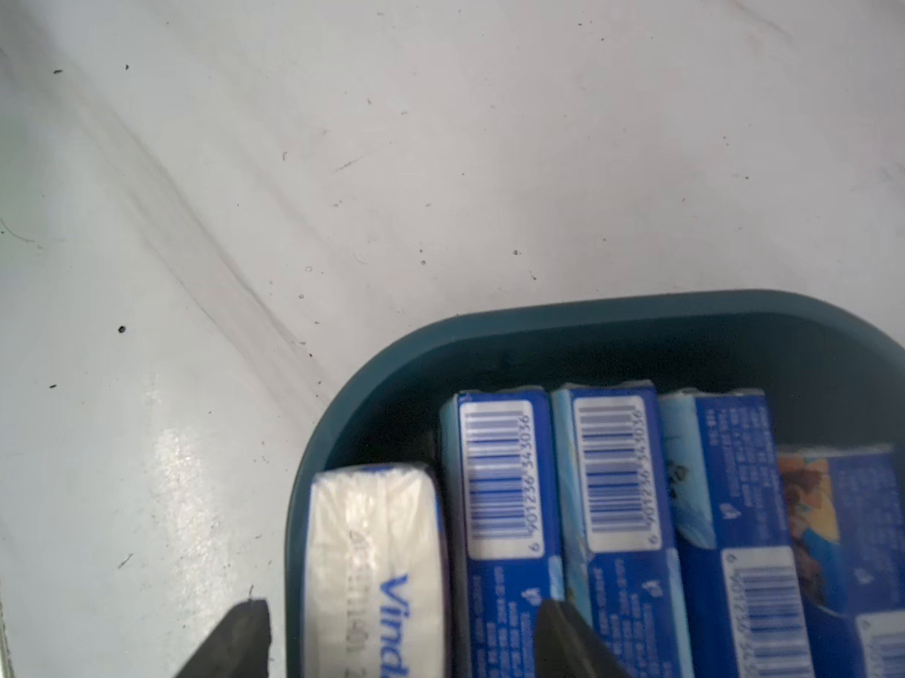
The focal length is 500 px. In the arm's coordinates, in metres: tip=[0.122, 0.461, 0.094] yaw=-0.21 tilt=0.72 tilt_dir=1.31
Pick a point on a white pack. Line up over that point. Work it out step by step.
White pack: pixel (376, 556)
Spot straight below the gripper: (407, 630)
Error right in the picture: about -0.007 m
Error up in the picture: about 0.012 m
Picture right, in the arm's axes = (cos(yaw), sin(yaw)) = (cos(-0.21), sin(-0.21)) = (0.978, -0.208)
Picture up, in the arm's axes = (-sin(yaw), cos(yaw)) = (0.208, 0.978)
Move = error right * picture right + error up * picture up = -0.007 * (0.978, -0.208) + 0.012 * (0.208, 0.978) = (-0.004, 0.013) m
Target = tip + move = (0.122, 0.461) + (-0.004, 0.013) = (0.118, 0.474) m
Distance to move = sqrt((-0.004)^2 + 0.013^2) = 0.014 m
Lined up to begin with (within 0.02 m)? 0.014 < 0.02, so yes
